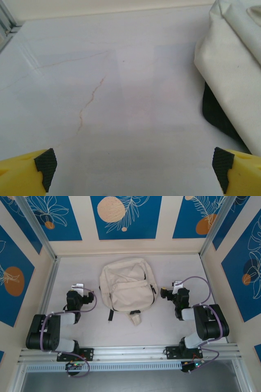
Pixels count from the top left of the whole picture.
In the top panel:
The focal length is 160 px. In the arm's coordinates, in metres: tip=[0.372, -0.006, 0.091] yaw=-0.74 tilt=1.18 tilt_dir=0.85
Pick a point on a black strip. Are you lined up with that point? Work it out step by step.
Black strip: at (216, 114)
Spot straight below the gripper: (138, 186)
Gap right in the image ≈ 0.092 m
Gap up in the image ≈ 0.069 m
Image right, in the arm's axes = (cos(yaw), sin(yaw)) = (cos(-0.74), sin(-0.74)) = (0.738, -0.674)
Image up, in the arm's axes = (-sin(yaw), cos(yaw)) = (0.674, 0.738)
Move = gap right × image right + gap up × image up = 0.092 × (0.738, -0.674) + 0.069 × (0.674, 0.738) = (0.114, -0.011) m
Goal = tip + move = (0.372, -0.006) + (0.114, -0.011) = (0.486, -0.017) m
Length of the move = √(0.114² + (-0.011)²) = 0.115 m
Lined up (within 0.02 m)? 0.115 ≥ 0.02, so no
